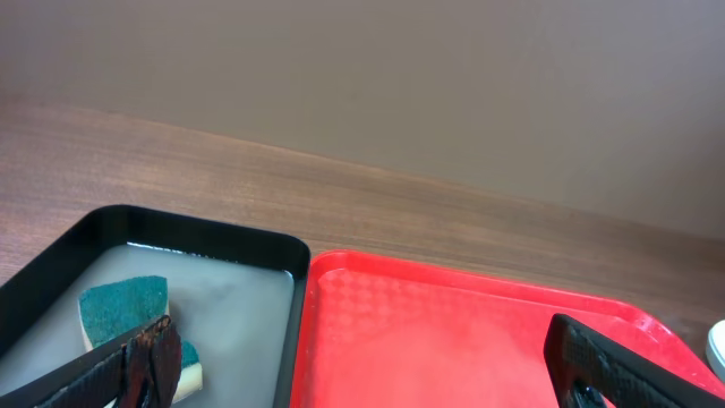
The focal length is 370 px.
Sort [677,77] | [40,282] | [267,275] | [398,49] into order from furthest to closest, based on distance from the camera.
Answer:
[677,77] → [398,49] → [267,275] → [40,282]

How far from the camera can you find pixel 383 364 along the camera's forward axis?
0.291m

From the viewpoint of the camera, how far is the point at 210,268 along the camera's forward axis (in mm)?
333

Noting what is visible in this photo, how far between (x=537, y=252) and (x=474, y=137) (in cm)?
21.0

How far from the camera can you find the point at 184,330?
27.3 cm

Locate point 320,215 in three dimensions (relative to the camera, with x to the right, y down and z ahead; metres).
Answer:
(-0.054, 0.013, 0.455)

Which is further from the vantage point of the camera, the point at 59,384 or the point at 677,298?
the point at 677,298

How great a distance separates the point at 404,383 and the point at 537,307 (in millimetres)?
201

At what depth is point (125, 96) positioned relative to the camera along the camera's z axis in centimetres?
53.7

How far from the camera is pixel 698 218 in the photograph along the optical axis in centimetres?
73.0

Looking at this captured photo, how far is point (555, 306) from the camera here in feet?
1.349

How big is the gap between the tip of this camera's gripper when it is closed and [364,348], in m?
0.220

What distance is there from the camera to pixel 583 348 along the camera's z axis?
79 millimetres

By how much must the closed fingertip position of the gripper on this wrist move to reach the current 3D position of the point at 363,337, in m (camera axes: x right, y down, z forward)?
(0.001, 0.077, 0.214)

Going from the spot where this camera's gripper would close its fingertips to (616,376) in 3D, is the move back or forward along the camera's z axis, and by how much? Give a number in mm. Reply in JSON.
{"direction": "back", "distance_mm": 26}

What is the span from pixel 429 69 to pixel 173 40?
36.3cm

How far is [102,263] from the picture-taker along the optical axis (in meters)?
0.307

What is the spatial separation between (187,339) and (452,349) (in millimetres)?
215

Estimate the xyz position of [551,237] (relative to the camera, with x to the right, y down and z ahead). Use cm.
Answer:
(28.8, 4.9, 56.1)

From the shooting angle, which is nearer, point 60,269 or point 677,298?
point 60,269

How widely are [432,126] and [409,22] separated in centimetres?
15.9

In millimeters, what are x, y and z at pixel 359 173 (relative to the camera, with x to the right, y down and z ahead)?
(-6, -50, 585)

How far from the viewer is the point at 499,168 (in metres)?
0.639

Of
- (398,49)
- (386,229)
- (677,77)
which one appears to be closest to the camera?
(386,229)

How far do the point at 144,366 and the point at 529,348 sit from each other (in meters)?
0.349

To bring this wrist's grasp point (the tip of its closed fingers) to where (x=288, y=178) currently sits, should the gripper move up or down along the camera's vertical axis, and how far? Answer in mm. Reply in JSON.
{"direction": "up", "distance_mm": 71}

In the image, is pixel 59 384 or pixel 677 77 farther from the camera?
pixel 677 77
